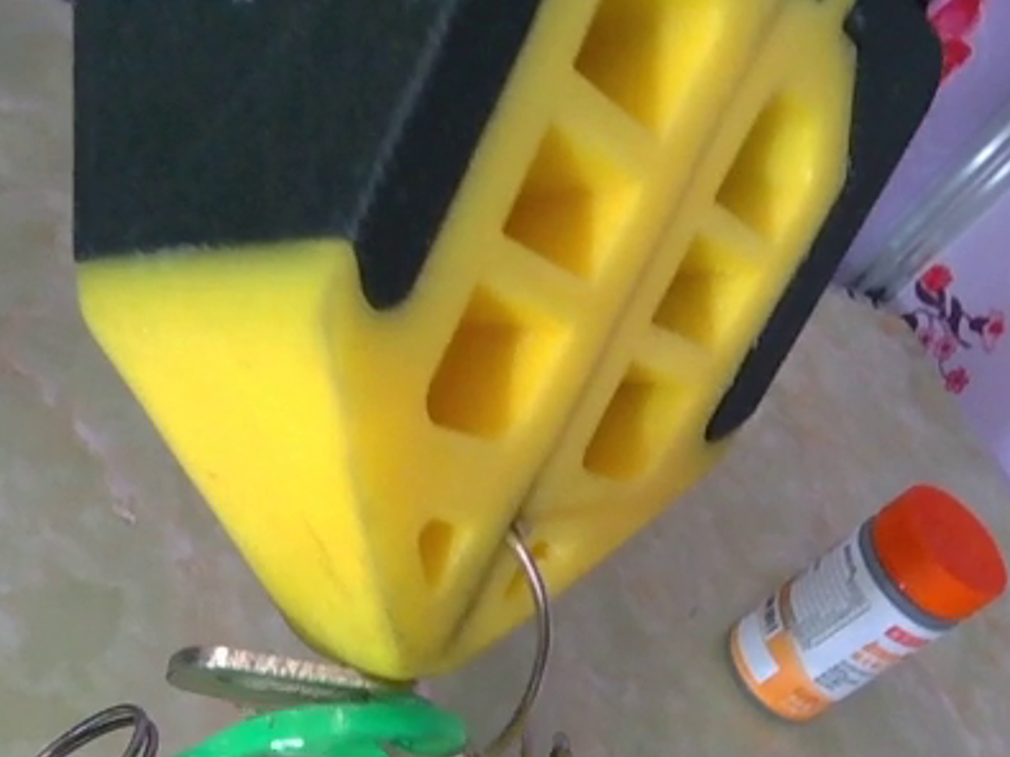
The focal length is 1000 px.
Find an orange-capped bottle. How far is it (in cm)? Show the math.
Position in the image: (870, 604)
Edges: (742, 684), (982, 524)
Size in the image = √((982 - 742)² + (684 - 524)²) = 288 px
True size ≈ 11.5 cm
Distance from the camera = focal length × true size / size in the image = 1000 × 11.5 / 288 = 39.9 cm
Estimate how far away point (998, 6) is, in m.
0.68
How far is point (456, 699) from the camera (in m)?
0.35
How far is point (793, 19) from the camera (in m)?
0.07
